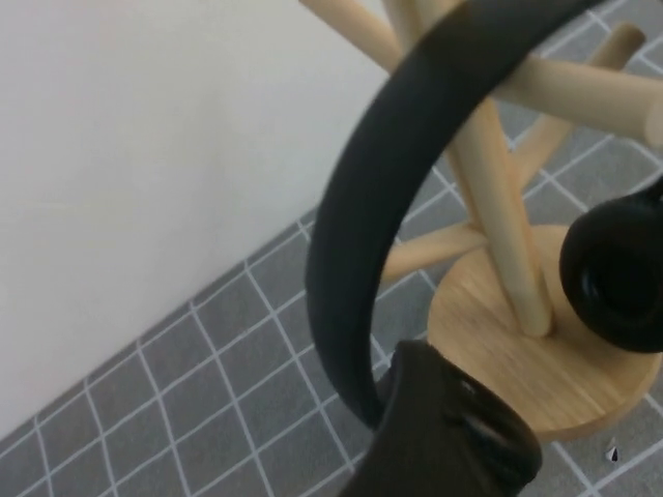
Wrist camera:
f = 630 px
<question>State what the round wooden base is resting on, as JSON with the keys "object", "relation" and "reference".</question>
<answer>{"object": "round wooden base", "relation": "on", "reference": "grey tiled surface"}</answer>
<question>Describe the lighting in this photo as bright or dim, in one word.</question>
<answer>Dim</answer>
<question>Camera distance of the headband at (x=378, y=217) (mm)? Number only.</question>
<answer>142</answer>
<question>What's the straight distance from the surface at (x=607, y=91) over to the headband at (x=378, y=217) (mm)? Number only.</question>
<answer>53</answer>
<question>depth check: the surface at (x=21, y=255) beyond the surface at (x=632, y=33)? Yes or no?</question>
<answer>yes</answer>
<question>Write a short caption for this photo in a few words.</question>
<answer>Wooden peg stand and curved black band</answer>
